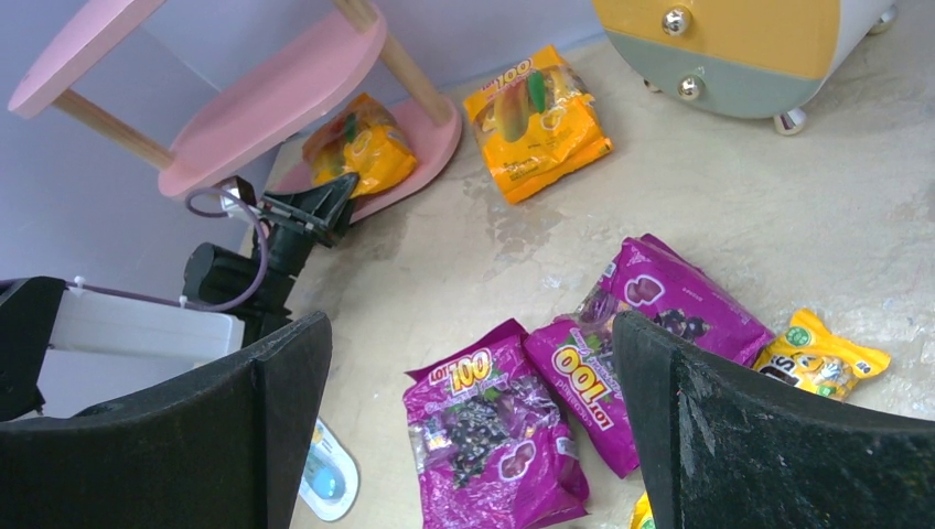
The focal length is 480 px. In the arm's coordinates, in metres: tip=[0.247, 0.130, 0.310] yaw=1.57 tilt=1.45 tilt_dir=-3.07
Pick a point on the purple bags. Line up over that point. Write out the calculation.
Purple bags: at (490, 441)
Going straight down, the gripper lands at: (666, 460)
Gap right in the image ≈ -0.134 m
Gap up in the image ≈ 0.020 m
Image right, in the arm's axes = (cos(yaw), sin(yaw)) = (cos(1.57), sin(1.57)) = (0.001, 1.000)
Image up, in the arm's axes = (-sin(yaw), cos(yaw)) = (-1.000, 0.001)
Move = gap right × image right + gap up × image up = -0.134 × (0.001, 1.000) + 0.020 × (-1.000, 0.001) = (-0.020, -0.134) m
Target = tip + move = (0.247, 0.130) + (-0.020, -0.134) = (0.227, -0.004) m
Distance to move = √((-0.020)² + (-0.134)²) = 0.135 m
Lined up before moving (within 0.02 m)? 0.135 ≥ 0.02, so no
